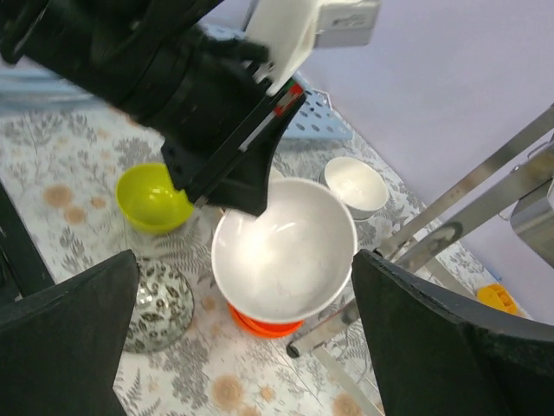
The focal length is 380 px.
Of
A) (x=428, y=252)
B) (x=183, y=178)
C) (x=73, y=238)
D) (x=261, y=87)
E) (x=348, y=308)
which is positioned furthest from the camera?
(x=73, y=238)

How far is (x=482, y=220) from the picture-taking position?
0.307 metres

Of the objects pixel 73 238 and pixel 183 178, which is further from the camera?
pixel 73 238

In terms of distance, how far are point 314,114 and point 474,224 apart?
1.712 feet

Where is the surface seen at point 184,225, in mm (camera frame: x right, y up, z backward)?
(-144, -28, -572)

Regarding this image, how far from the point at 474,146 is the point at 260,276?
0.603 meters

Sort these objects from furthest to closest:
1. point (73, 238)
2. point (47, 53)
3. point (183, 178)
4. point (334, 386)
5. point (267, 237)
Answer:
point (334, 386), point (73, 238), point (267, 237), point (183, 178), point (47, 53)

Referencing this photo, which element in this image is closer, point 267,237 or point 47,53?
point 47,53

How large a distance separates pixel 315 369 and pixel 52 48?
499 millimetres

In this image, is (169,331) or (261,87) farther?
(169,331)

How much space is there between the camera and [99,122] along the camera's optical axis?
615mm

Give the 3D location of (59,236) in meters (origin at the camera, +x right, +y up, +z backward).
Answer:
(-0.296, -0.038, -0.483)

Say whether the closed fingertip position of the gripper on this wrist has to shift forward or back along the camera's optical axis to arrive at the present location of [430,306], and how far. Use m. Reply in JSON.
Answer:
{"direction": "back", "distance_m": 0.058}

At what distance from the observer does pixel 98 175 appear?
55.8 cm

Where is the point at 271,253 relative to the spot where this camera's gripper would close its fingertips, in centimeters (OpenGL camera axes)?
(0.8, -1.9, -17.3)

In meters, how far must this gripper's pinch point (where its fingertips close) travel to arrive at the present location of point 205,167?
0.088

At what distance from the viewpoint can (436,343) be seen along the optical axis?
8.6 centimetres

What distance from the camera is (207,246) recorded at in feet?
1.861

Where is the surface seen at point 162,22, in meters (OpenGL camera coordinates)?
(-0.048, 0.077, -0.152)

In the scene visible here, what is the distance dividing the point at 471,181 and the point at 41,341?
555mm

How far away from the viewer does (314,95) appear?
867mm

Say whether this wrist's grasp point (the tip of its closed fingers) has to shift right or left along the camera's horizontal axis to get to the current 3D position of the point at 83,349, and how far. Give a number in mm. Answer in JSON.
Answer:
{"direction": "left", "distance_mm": 39}

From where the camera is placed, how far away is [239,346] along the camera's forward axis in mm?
502

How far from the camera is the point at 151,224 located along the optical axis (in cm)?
53.8

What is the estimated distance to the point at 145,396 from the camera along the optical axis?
1.384 feet

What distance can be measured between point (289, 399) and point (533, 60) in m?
0.640

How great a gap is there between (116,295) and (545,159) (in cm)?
28.5
